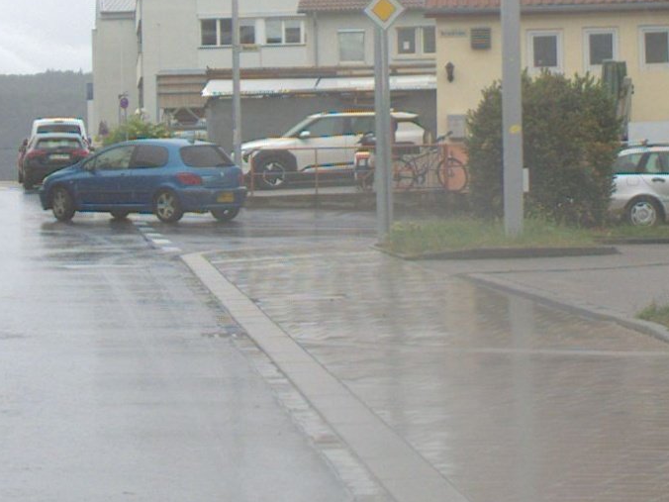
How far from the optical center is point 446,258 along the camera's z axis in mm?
38237

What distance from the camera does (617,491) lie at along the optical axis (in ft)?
48.2

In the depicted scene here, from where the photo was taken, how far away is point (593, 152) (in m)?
47.2

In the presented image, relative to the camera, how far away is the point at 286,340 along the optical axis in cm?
2559

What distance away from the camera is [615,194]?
4761cm

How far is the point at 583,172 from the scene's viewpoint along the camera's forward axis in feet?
155

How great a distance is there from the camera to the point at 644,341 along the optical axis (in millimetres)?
24047

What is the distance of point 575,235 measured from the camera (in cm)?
4024

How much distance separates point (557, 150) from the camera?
47100 mm

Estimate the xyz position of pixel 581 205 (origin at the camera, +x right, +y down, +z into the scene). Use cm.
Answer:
(342, -64, 4738)

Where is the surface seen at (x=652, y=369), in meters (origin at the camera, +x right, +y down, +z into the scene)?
(1.97, 0.73, 21.27)

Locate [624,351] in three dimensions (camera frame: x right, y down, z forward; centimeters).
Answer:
(200, 68, 2362)
